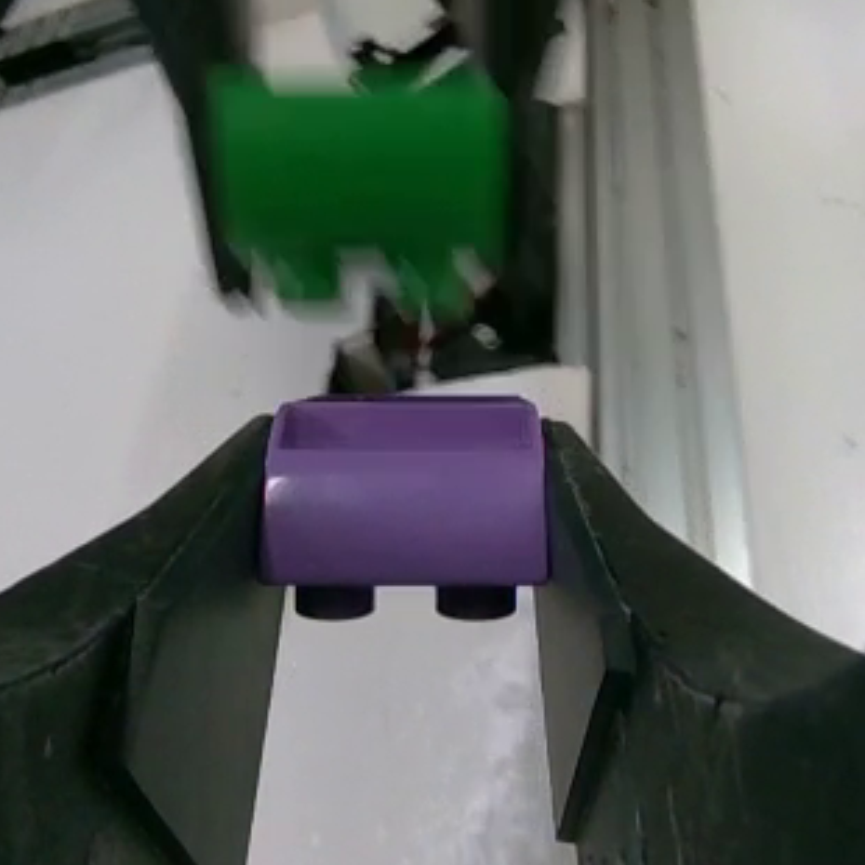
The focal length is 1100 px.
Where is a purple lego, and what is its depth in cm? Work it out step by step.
Position in the image: (389, 489)
Opposite edges: (266, 492), (542, 492)
Span in pixels = 542 - 266 = 276 px
True span: about 3.1 cm
Depth = focal length * true span / span in pixels = 1100 * 3.1 / 276 = 12.4 cm
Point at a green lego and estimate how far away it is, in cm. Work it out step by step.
Position in the image: (389, 171)
Opposite edges: (219, 189), (506, 189)
Span in pixels = 506 - 219 = 287 px
True span: about 3.4 cm
Depth = focal length * true span / span in pixels = 1100 * 3.4 / 287 = 13.0 cm
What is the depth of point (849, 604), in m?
0.418
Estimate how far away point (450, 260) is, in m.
0.138
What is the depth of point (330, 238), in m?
0.132
